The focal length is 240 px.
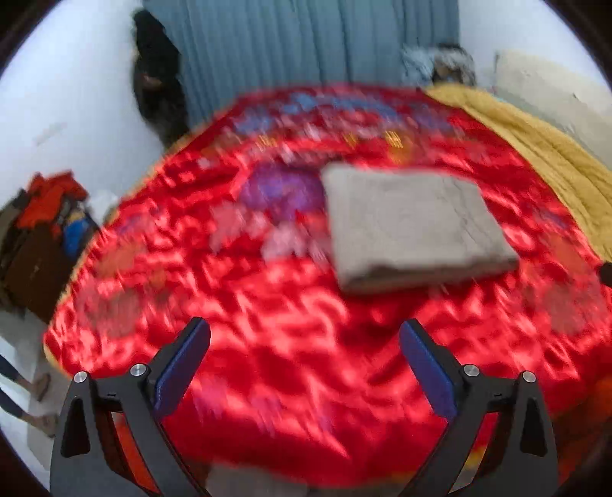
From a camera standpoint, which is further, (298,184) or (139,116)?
(139,116)

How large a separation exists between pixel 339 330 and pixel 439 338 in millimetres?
107

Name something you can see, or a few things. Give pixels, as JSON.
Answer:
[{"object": "pants", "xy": [413, 226]}]

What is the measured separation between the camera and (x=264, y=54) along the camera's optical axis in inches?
64.92

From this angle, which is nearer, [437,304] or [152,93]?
[437,304]

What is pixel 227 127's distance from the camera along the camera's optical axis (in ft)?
2.627

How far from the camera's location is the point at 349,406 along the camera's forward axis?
178mm

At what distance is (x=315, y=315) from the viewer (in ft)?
0.817

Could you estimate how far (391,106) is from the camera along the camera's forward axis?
2.782 ft

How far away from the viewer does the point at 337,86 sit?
1254 millimetres

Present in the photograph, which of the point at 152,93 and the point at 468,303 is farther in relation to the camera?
the point at 152,93

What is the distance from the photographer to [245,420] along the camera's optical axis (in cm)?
17.0

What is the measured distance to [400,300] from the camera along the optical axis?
0.803 ft

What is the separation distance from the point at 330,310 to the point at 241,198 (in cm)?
27.3

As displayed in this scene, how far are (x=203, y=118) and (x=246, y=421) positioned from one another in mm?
2769

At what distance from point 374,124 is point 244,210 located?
557 mm

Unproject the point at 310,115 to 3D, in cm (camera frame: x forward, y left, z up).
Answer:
(76.0, -2.9, 50.0)

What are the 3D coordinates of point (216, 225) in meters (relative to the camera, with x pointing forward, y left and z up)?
(0.384, 0.146, 0.047)
